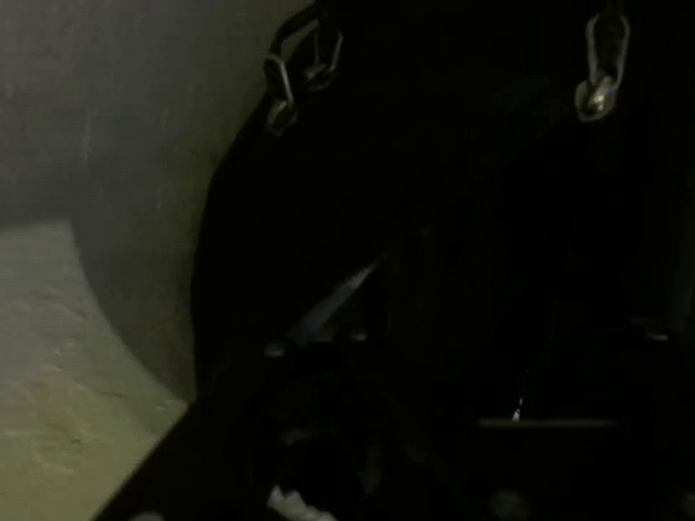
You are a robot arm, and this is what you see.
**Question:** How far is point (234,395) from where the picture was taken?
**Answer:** Approx. 10.1cm.

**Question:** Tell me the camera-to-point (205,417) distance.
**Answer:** Approx. 9.5cm.

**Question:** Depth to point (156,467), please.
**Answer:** Approx. 8.4cm.

